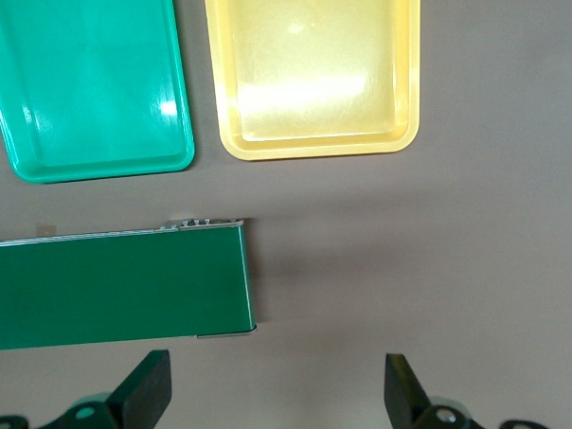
Compared with the jaws, the glossy yellow tray @ (316, 76) is off to the right.
From the fingertips, the distance to the green tray @ (169, 281) comes to 36.9 cm.
In the end effector frame, the vertical misalignment between the approach axis and the glossy yellow tray @ (316, 76) is 22.7 cm up.
